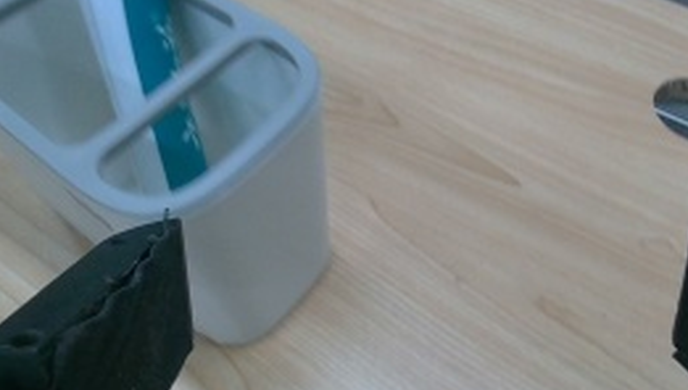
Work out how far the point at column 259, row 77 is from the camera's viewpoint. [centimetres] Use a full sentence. The z-distance from the camera to the point at column 259, row 77 is 19.5 centimetres.
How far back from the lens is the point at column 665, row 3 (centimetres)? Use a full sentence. Relative to the camera, the point at column 665, row 3 sits at a depth of 35.7 centimetres.
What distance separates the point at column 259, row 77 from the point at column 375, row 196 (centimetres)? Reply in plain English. Straight-line distance, the point at column 259, row 77 to the point at column 375, row 196: 10.8 centimetres.
